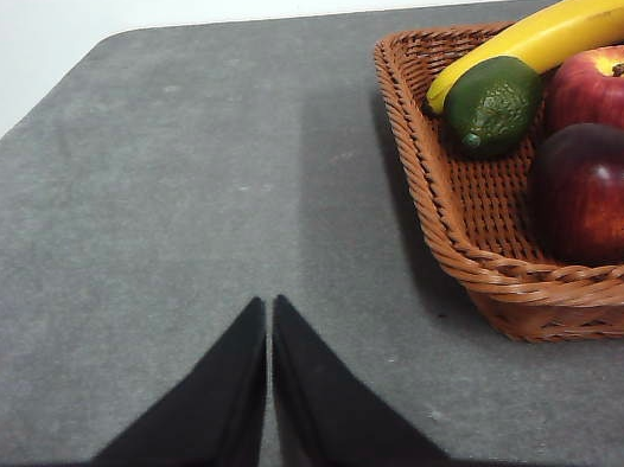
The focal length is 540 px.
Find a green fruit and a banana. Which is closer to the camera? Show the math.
Green fruit: at (494, 100), depth ≈ 33.1 cm
Banana: at (599, 17), depth ≈ 36.8 cm
Depths: 33.1 < 36.8
Closer: green fruit
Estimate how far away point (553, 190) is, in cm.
25.8
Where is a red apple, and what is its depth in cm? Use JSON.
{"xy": [594, 88], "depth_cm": 30.0}
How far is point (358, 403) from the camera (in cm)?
7.9
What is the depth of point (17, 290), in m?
0.309
